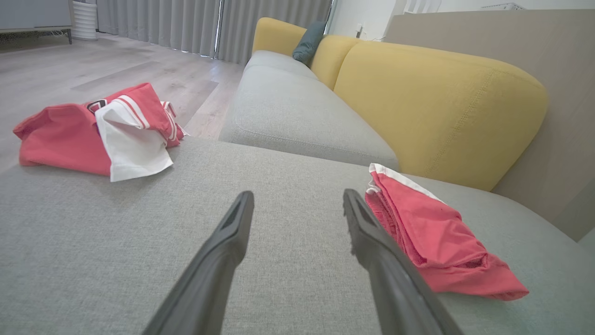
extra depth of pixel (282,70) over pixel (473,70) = 0.88 metres.
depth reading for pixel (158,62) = 2.28 metres.
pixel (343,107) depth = 0.98 metres.
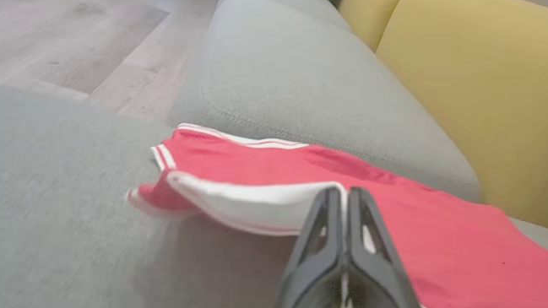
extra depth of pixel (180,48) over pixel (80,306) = 1.63 metres.
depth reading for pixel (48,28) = 1.57 metres.
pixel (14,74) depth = 1.21 metres.
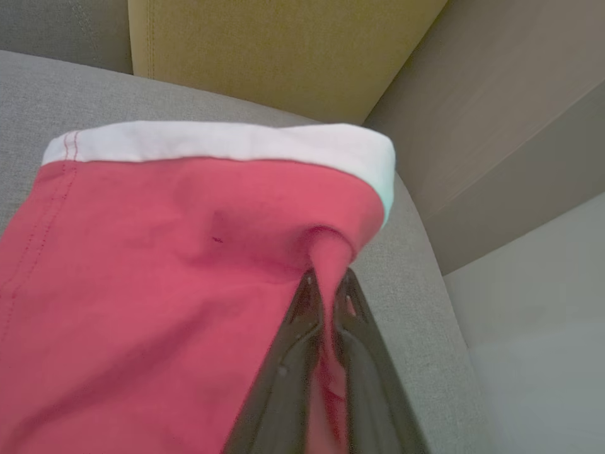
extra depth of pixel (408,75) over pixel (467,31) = 0.07 metres.
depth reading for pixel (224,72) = 0.35 metres.
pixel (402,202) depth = 0.34 metres.
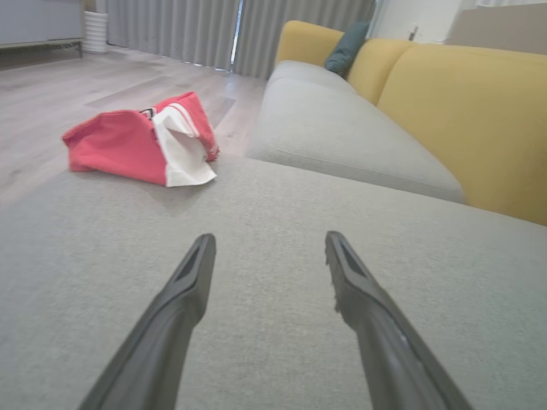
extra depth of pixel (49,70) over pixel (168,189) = 1.63 metres.
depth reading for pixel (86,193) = 0.30 metres.
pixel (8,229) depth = 0.24 metres.
